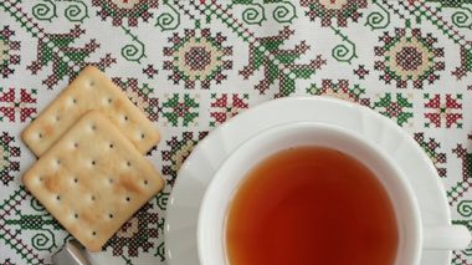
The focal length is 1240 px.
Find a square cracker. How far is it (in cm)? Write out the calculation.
Location: (92, 179)
Opposite edges: (66, 229), (119, 131)
Apparent span = sqrt((119 - 66)^2 + (229 - 131)^2) = 111 px
True span: about 5.7 cm
Depth = focal length * true span / apparent span = 1240 * 5.7 / 111 = 63.7 cm
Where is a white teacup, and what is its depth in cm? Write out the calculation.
Location: (401, 212)
Opposite edges: (198, 232), (468, 239)
Apparent span = sqrt((468 - 198)^2 + (239 - 232)^2) = 270 px
True span: about 12.7 cm
Depth = focal length * true span / apparent span = 1240 * 12.7 / 270 = 58.3 cm
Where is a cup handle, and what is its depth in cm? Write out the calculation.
Location: (446, 237)
Opposite edges: (424, 238), (470, 237)
Apparent span = sqrt((470 - 424)^2 + (238 - 237)^2) = 46 px
True span: about 2.1 cm
Depth = focal length * true span / apparent span = 1240 * 2.1 / 46 = 56.6 cm
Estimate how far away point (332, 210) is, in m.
0.61
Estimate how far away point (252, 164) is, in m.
0.60
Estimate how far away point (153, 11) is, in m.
0.64
